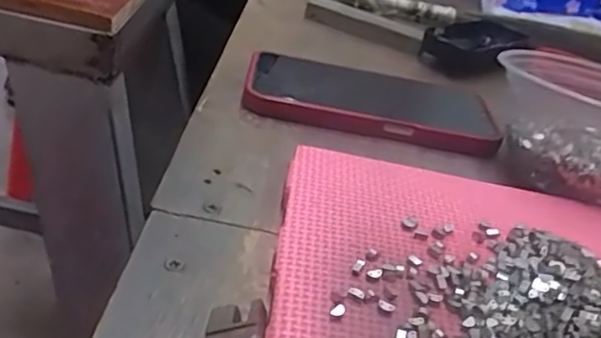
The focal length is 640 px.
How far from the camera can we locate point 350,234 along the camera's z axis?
0.281 metres

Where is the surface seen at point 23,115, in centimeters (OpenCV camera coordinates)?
(-28.0, -5.4, 64.4)

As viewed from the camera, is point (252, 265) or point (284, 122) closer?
point (252, 265)

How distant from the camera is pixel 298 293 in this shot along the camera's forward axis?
24.6 centimetres

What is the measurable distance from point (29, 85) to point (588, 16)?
1.939 ft

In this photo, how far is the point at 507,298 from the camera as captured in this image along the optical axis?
0.260 metres

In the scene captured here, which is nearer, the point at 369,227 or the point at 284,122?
the point at 369,227

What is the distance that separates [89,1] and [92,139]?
5.33 inches

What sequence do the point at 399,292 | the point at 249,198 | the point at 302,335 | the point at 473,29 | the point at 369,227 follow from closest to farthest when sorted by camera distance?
the point at 302,335 < the point at 399,292 < the point at 369,227 < the point at 249,198 < the point at 473,29

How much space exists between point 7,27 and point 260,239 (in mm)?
431

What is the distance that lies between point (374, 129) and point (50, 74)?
36.9cm

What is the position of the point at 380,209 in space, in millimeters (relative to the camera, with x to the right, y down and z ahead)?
(38, 19, 303)

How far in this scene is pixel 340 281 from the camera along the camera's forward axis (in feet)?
0.832

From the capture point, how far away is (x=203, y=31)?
1.008 metres

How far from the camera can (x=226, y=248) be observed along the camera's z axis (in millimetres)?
282

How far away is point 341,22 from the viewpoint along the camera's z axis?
56.9 centimetres

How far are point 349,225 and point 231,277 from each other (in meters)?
0.059

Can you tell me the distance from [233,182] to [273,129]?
6.5cm

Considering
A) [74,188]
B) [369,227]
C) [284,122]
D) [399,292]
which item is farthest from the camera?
[74,188]

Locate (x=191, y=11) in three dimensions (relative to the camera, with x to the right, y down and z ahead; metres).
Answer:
(-0.171, -0.247, 0.995)

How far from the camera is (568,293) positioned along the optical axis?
25.5cm

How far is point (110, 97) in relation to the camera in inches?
24.55

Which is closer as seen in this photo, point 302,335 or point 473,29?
point 302,335
